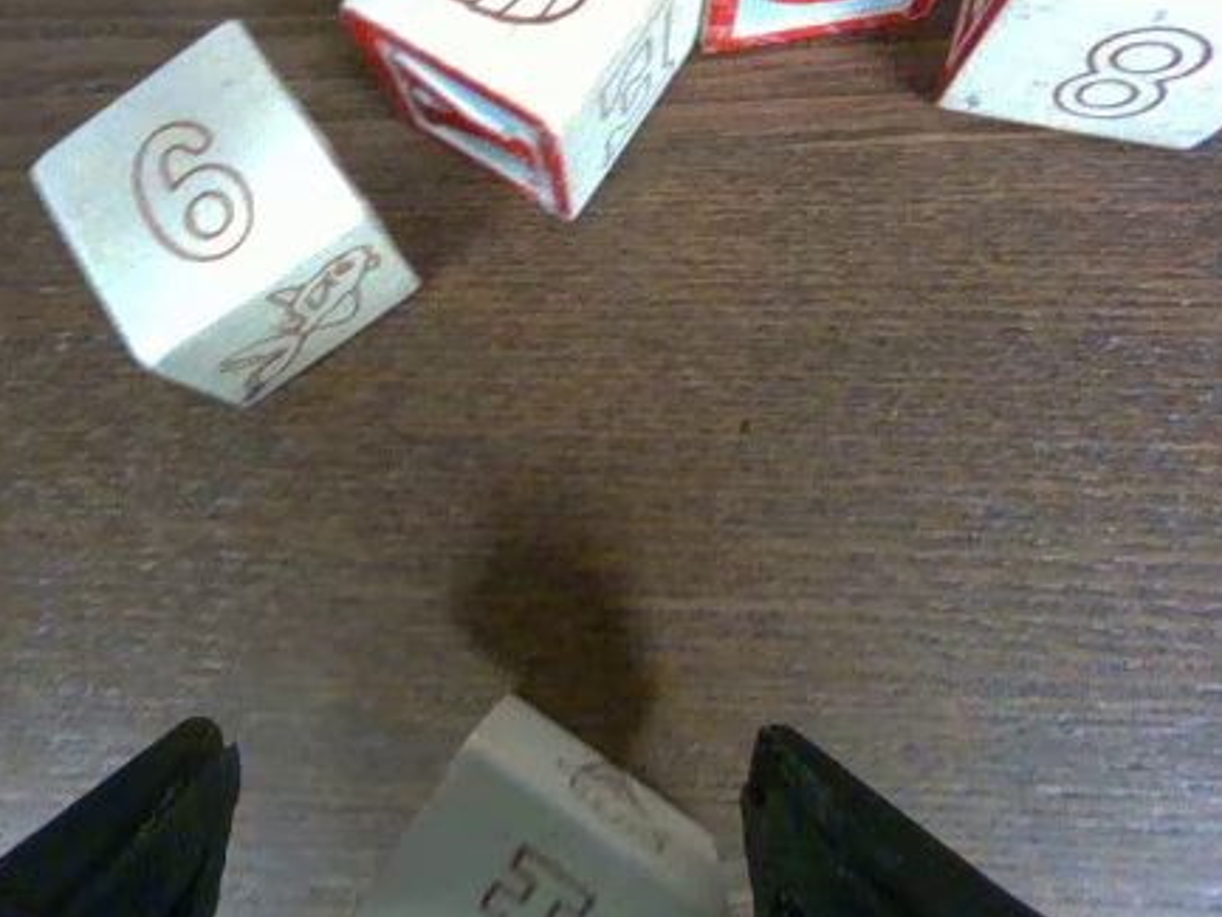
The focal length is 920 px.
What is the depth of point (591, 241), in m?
0.128
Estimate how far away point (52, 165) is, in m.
0.110
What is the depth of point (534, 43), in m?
0.099
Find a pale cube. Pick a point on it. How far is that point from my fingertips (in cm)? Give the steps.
Where the fingertips would meet: pixel (481, 770), depth ≈ 9.5 cm
Pale cube: pixel (244, 263), depth ≈ 10.4 cm
Ahead = object depth - fingertip depth = 10.4 - 9.5 = 0.9 cm
Right of the fingertips ≈ -2.7 cm
Down from the fingertips ≈ -5.4 cm
Total distance = sqrt(ahead^2 + right^2 + down^2) = sqrt(0.9^2 + (-2.7)^2 + (-5.4)^2) = 6.1 cm
